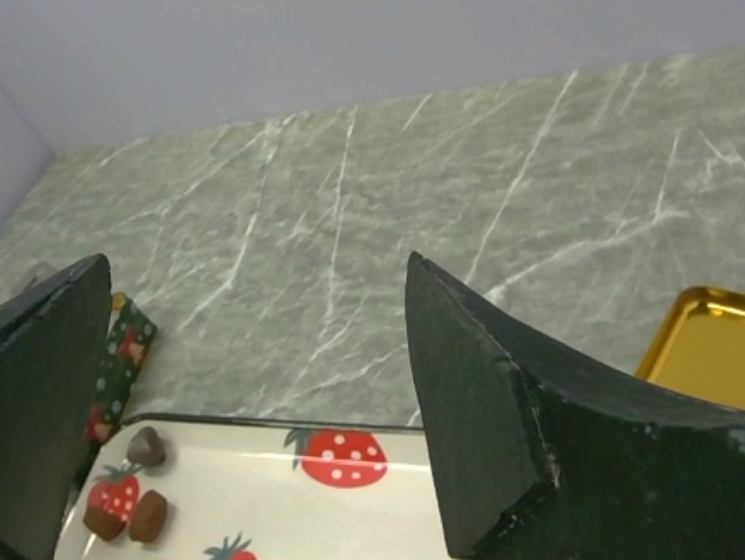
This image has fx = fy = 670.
Which half of the photo, left or right, would you crop off to get rid of the part of the gold tin near 728,346?
A) right
B) left
A
If the image were rotated by two quarter turns, would the gold tin near 728,346 sit on the right or left?
A) right
B) left
B
